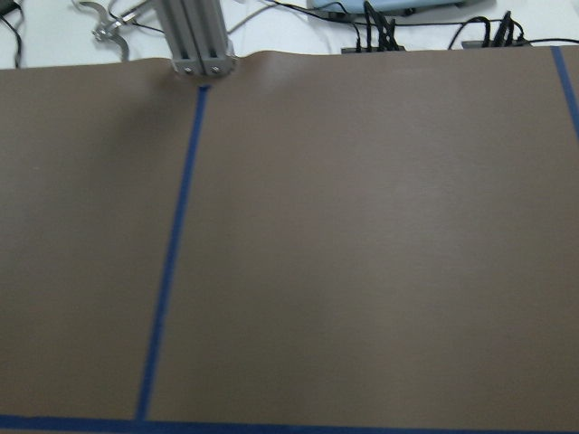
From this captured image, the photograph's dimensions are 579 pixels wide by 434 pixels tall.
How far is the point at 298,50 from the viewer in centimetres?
65.1

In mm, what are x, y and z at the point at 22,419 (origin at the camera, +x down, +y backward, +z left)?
(167, -340, 219)

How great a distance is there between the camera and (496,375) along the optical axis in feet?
1.077

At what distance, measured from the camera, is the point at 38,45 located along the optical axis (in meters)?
0.701

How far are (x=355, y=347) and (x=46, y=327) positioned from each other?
0.273 meters

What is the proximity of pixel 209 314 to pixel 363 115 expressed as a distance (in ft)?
0.855

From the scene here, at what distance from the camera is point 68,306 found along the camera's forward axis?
1.246 ft

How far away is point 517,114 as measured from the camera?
43.7cm

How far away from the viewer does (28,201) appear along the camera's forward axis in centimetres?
43.5

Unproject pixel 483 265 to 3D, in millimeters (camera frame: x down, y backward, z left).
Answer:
(44, -368, -171)

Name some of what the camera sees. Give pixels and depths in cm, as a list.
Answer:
- aluminium post (194,35): 44.5 cm

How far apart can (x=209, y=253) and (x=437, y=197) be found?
22.4 centimetres

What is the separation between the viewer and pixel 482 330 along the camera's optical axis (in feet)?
1.128

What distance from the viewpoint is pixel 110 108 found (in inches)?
19.02

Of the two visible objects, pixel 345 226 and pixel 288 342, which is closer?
pixel 288 342

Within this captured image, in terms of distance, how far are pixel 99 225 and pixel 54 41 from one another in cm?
47.0
